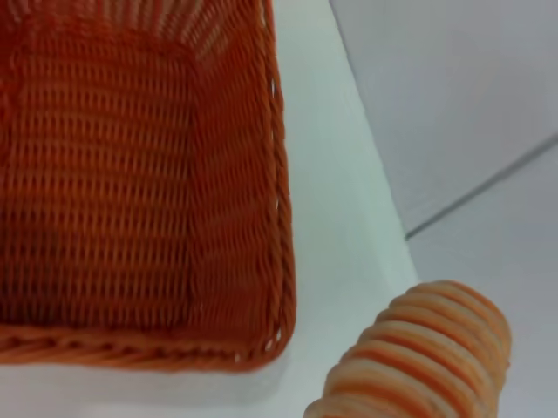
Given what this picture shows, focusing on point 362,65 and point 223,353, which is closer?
point 223,353

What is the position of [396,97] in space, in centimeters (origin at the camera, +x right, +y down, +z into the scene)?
(9.8, -10.0, 46.9)

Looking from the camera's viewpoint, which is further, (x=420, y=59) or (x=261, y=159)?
(x=420, y=59)

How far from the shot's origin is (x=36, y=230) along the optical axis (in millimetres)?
322

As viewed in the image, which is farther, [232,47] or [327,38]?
[327,38]

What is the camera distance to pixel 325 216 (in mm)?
436

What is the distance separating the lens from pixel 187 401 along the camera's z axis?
12.94 inches

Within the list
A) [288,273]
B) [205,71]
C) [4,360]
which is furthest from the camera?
[205,71]

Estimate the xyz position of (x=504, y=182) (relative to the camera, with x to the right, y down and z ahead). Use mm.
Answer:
(153, -19, 371)

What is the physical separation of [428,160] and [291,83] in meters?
0.144

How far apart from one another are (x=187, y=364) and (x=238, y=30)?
244 mm

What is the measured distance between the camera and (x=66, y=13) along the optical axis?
0.383 m

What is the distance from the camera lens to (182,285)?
34.3cm

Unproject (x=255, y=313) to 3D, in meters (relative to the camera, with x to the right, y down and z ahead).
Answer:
(-0.016, 0.056, 0.287)

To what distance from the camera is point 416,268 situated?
453 mm

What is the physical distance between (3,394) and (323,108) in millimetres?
338

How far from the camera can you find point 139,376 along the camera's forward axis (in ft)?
1.059

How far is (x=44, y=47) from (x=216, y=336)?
0.242 metres

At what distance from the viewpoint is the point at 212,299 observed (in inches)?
13.11

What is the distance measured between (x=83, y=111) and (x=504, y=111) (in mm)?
290

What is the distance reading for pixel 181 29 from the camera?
411mm

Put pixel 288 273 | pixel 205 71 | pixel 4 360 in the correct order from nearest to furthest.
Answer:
pixel 4 360, pixel 288 273, pixel 205 71

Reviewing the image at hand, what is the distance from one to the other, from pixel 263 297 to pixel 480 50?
0.240m
